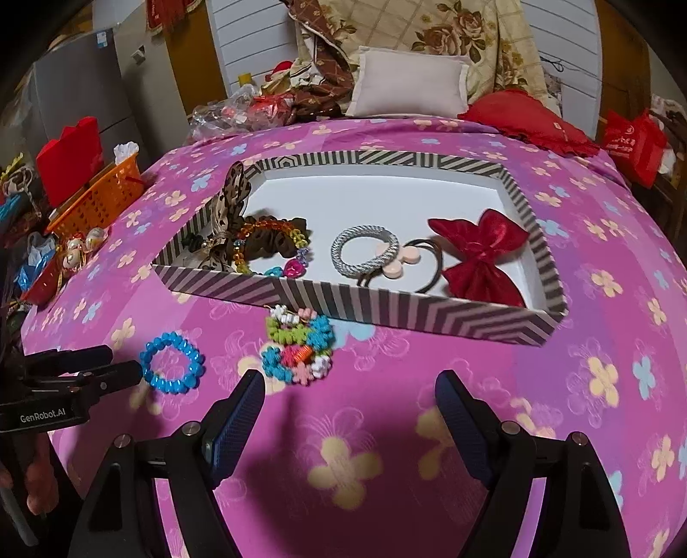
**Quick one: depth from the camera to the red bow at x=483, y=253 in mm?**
173 millimeters

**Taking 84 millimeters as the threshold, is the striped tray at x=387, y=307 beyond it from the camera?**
yes

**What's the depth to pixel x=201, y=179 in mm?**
394 millimeters

